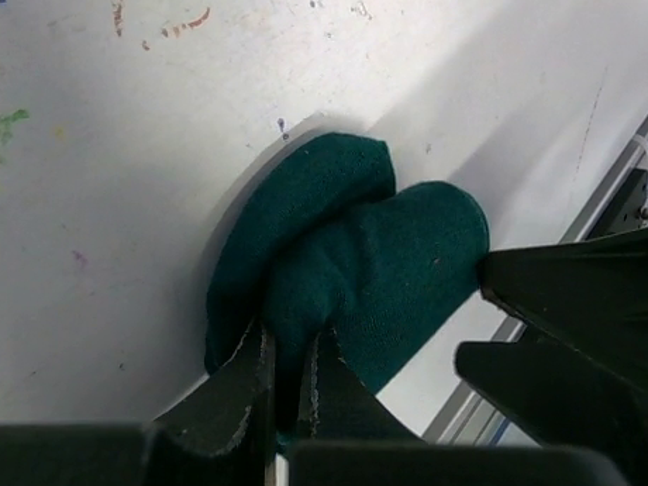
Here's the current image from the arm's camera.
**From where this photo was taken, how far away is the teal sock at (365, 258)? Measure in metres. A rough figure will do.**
About 0.14m.

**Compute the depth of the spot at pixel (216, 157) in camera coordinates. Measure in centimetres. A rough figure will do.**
About 13cm.

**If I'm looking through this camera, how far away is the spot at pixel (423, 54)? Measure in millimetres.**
About 188mm.

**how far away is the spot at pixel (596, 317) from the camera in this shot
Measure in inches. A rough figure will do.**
About 6in.

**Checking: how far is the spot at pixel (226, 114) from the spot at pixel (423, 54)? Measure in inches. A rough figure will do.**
About 3in.

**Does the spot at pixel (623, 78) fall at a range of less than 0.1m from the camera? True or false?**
False.

